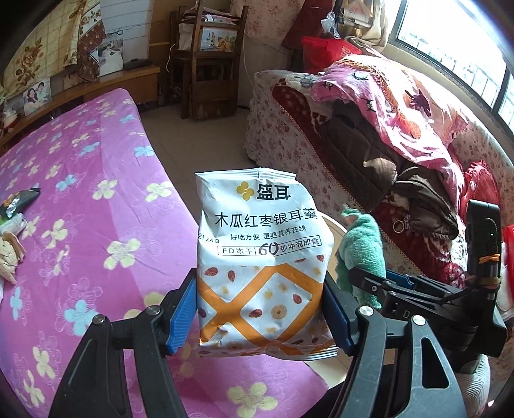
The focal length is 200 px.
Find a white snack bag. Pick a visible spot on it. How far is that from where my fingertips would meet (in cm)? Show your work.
Where the fingertips would meet: pixel (255, 272), depth ≈ 13.1 cm
White snack bag: pixel (262, 257), depth ≈ 10.9 cm
Ahead = object depth - fingertip depth = 10.9 - 13.1 = -2.2 cm
Right of the fingertips ≈ 0.4 cm
Down from the fingertips ≈ -1.4 cm
Total distance = √(ahead² + right² + down²) = √((-2.2)² + 0.4² + (-1.4)²) = 2.6 cm
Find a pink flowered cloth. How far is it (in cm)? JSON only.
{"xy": [96, 199], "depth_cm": 19.0}
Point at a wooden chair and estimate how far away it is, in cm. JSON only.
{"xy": [209, 58], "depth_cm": 94.8}
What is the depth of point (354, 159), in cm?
46.9
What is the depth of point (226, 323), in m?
0.096
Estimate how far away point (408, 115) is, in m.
0.431
